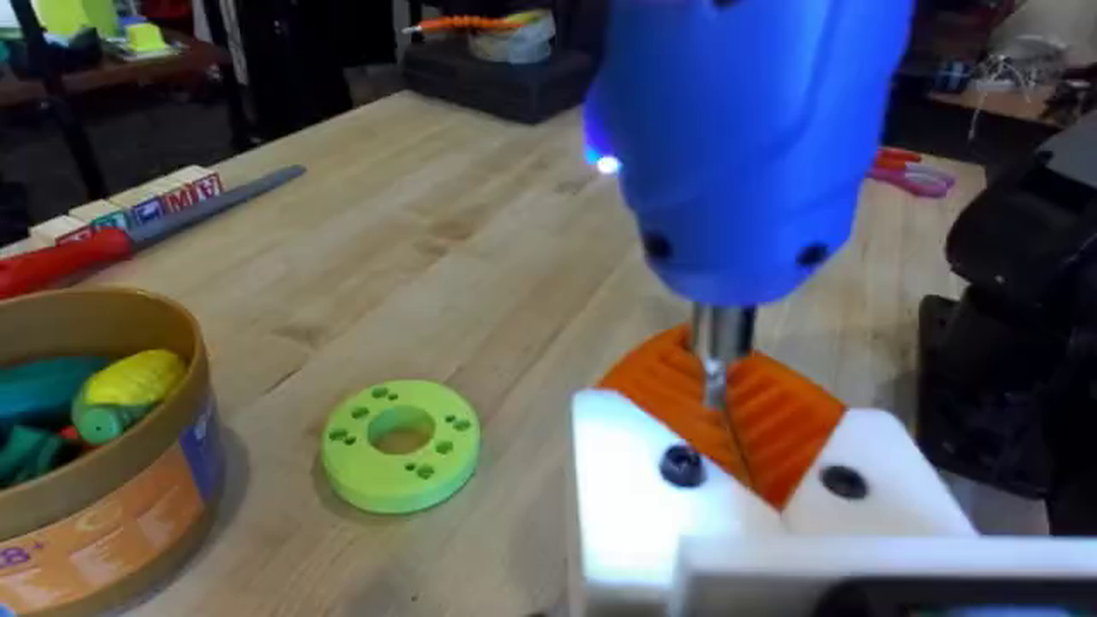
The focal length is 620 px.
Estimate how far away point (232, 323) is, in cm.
45.7
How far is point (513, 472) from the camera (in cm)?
36.1
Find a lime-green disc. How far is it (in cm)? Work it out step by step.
Position in the image: (401, 431)
Edge pixels: (321, 447), (479, 447)
Size in pixels = 479 - 321 = 158 px
True size ≈ 8.6 cm
Distance from the camera = focal length * true size / size in pixels = 620 * 8.6 / 158 = 33.7 cm
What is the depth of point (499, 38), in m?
0.837
